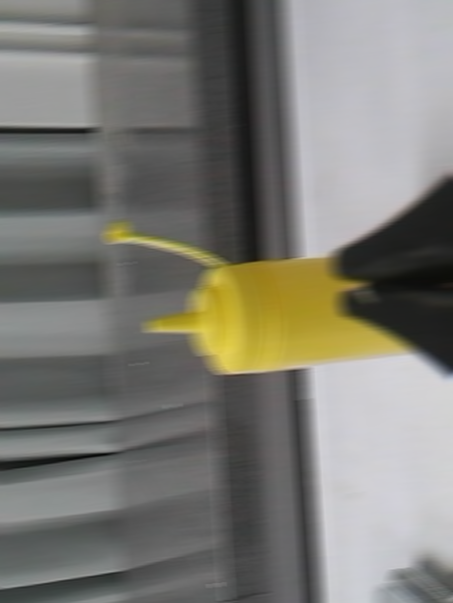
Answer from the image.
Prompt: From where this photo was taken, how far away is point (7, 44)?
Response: 1.134m

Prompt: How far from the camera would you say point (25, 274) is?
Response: 1.213m

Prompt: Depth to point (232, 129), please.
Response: 0.623m

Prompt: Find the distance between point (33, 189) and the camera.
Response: 1.194m

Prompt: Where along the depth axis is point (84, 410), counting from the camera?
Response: 1.202m

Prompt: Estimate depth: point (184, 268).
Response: 0.698m

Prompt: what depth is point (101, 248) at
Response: 1.261m

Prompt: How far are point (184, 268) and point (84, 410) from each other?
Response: 0.596m

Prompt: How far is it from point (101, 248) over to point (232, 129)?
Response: 0.687m

